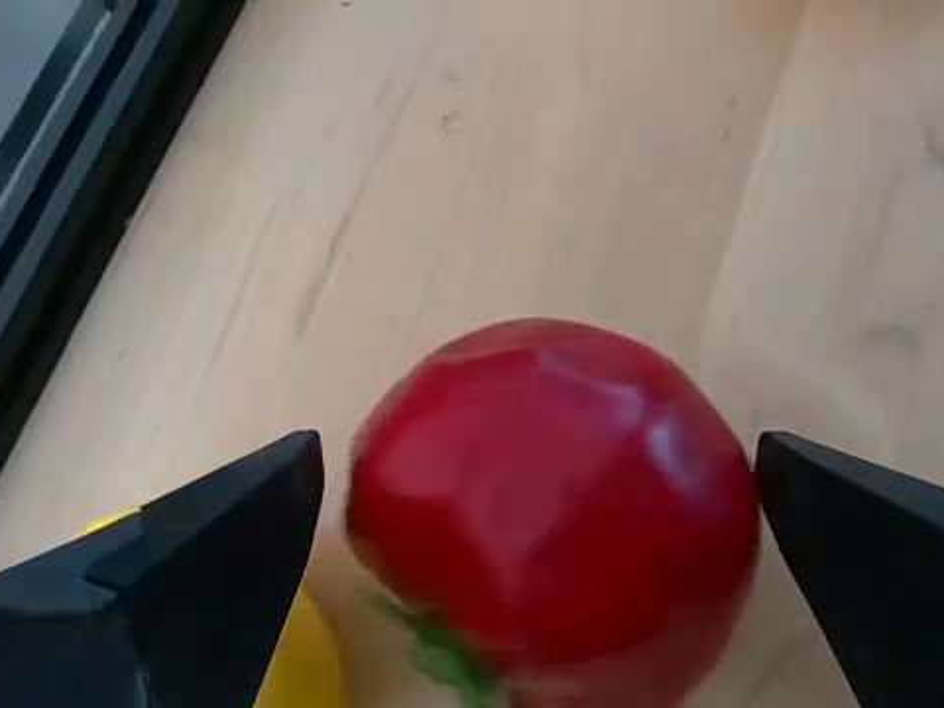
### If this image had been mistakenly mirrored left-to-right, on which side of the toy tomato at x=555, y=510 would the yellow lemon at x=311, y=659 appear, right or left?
right

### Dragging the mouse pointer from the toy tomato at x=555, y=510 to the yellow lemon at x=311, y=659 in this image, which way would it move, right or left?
left

